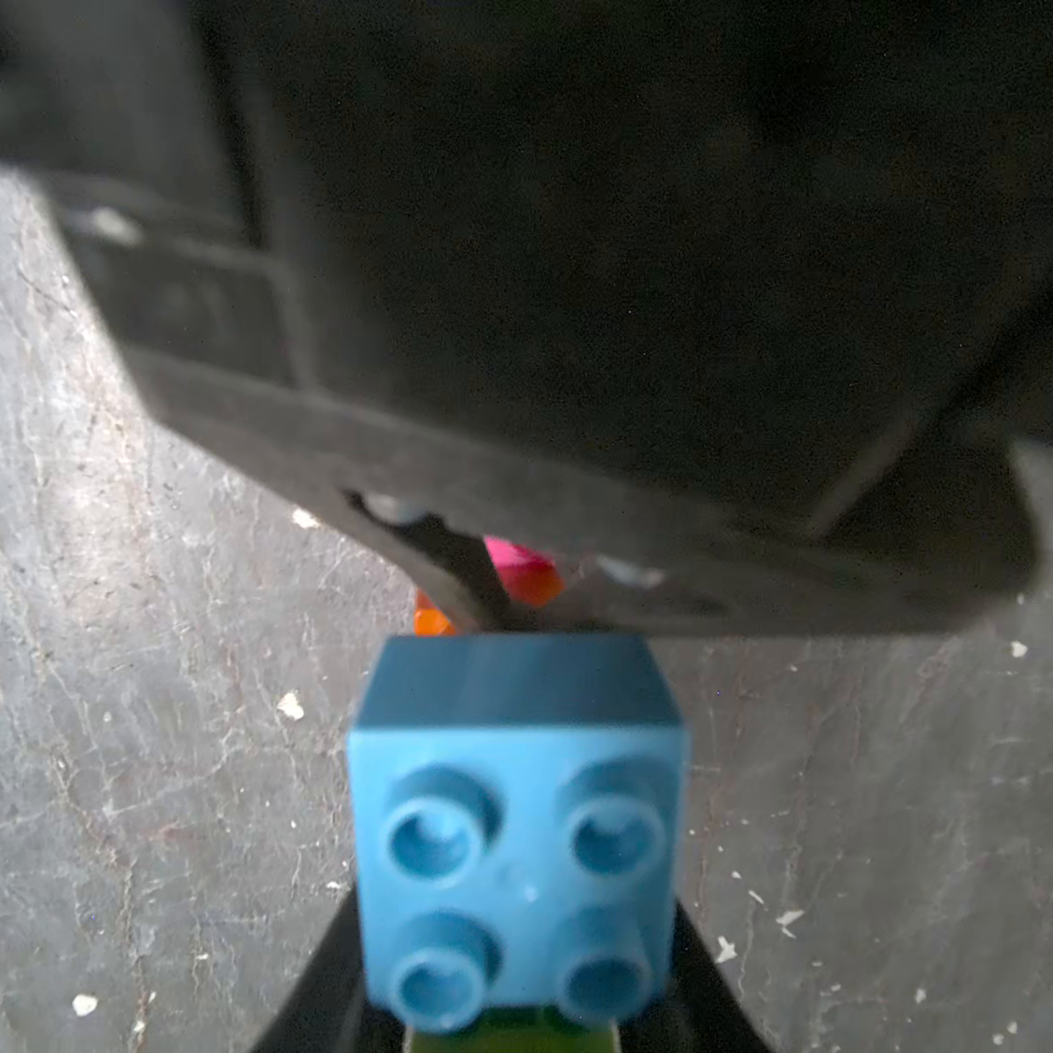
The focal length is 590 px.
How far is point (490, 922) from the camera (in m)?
0.062
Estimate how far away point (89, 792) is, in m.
0.156
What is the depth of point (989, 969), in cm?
22.6
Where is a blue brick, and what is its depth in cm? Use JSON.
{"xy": [514, 740], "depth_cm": 5.9}
